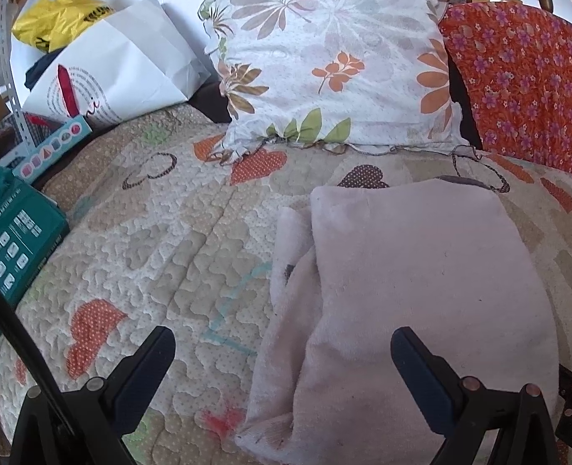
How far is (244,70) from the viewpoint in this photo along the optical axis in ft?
1.24

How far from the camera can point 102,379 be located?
0.189ft

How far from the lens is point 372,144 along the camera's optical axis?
0.36 meters

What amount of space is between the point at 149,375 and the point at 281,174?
29.9 centimetres

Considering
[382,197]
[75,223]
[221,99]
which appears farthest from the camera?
[221,99]

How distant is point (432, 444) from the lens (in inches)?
3.11

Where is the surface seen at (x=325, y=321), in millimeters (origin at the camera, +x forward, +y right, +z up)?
(141, 23, -51)

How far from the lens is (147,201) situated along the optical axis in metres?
0.33

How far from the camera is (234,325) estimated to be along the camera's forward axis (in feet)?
0.64

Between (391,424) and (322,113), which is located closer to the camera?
(391,424)

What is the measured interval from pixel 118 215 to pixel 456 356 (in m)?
0.41

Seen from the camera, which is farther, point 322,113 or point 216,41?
point 216,41

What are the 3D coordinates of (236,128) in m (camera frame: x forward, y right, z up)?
(0.384, -0.079, 0.168)

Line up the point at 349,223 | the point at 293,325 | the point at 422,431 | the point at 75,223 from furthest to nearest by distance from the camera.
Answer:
the point at 75,223 → the point at 349,223 → the point at 293,325 → the point at 422,431

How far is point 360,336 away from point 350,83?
13.28 inches

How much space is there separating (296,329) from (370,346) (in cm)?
4.4

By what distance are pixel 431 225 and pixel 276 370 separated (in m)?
0.18

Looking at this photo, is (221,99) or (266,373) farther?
(221,99)

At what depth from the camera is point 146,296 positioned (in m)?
0.21

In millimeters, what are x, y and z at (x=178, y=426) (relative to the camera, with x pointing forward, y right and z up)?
(127, -75, -132)

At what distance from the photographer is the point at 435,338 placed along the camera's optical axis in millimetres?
125

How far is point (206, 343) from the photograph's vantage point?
0.18m

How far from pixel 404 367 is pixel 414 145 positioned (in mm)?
359
